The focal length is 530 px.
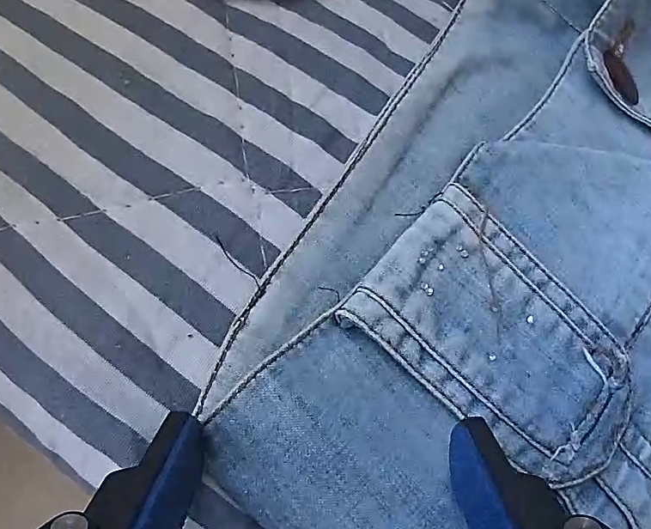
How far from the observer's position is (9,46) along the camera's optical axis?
0.527 feet

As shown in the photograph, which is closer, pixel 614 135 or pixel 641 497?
pixel 641 497

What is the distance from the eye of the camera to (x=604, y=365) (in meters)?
0.134

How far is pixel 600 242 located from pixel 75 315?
6.21 inches

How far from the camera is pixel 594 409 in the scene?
0.130 metres

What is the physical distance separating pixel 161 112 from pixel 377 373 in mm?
106

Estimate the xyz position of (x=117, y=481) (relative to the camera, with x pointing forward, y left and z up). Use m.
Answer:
(0.086, 0.038, -0.040)

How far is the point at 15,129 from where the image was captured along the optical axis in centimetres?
15.1

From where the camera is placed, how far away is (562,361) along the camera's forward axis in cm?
13.5

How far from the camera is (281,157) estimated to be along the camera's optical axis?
0.159 metres

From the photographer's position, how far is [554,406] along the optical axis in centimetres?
13.1

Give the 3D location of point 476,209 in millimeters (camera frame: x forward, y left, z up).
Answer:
(148, -44, 16)

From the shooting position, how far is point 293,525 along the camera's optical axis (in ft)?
0.382

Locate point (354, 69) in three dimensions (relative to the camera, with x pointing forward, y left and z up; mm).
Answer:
(173, -10, 67)

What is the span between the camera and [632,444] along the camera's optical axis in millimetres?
130

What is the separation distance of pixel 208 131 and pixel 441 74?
7.7cm

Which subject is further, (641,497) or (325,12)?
(325,12)

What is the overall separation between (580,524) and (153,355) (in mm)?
109

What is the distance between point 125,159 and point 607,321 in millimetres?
154

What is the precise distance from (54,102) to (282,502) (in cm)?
14.3
